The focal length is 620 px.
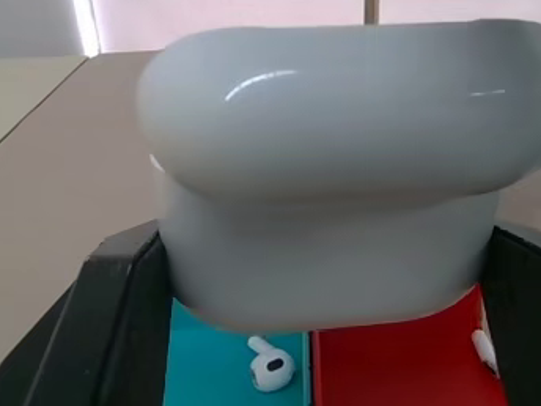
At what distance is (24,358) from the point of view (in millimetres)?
65

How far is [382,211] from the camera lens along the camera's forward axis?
0.279 ft

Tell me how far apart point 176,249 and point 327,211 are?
0.074 ft

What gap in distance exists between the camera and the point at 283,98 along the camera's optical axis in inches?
2.85

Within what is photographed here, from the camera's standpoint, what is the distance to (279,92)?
0.073 meters

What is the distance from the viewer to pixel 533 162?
78 millimetres

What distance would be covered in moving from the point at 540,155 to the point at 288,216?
0.033 m

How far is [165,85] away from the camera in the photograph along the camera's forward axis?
7.5 cm

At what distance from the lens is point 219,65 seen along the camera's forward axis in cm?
7.4

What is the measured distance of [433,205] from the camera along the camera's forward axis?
0.085 m

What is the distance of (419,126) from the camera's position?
73 millimetres

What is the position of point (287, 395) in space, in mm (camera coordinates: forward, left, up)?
(226, -6, -71)

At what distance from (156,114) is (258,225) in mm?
21

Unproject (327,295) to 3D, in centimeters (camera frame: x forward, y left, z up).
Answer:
(9.2, -0.9, -1.4)

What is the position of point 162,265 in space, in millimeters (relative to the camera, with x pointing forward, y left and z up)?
(91, 16, -9)

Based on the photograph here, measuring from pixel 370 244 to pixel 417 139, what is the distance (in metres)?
0.020
